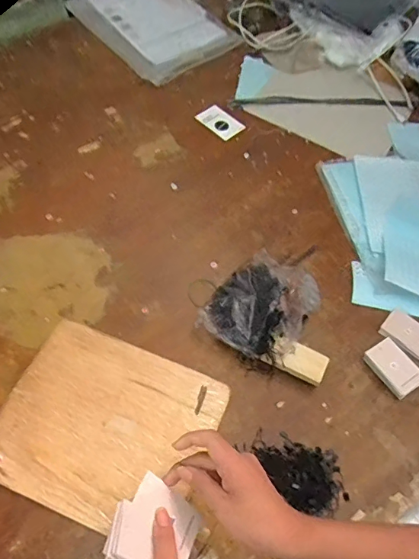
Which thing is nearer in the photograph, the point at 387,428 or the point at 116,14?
the point at 387,428

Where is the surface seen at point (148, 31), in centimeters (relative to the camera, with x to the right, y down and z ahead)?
(-14.1, -55.3, 108.6)

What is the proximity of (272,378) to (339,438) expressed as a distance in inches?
4.93

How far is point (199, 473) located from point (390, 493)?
32.4 cm

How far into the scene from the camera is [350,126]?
961 mm

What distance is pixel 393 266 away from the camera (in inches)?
30.08

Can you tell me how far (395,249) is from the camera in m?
0.788

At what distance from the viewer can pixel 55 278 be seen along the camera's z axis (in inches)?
28.76

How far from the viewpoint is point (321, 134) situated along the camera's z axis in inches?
38.68

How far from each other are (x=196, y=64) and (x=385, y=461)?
0.879 m

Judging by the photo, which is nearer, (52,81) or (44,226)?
(44,226)

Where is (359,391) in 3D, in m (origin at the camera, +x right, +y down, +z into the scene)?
(0.224, 0.169, 0.668)

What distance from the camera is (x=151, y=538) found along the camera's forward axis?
0.390 meters

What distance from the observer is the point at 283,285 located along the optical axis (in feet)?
2.295

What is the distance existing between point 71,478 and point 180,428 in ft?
0.520

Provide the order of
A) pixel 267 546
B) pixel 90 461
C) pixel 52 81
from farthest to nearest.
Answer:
pixel 52 81 > pixel 90 461 > pixel 267 546

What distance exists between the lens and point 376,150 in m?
0.960

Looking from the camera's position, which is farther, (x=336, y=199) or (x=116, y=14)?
(x=116, y=14)

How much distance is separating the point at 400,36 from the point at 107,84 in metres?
0.656

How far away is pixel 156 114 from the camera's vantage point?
0.952 meters

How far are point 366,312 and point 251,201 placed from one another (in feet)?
0.948

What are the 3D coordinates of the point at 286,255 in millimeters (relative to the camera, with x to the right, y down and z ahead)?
(133, -39, 796)

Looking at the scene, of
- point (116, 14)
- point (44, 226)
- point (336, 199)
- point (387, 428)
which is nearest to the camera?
point (387, 428)
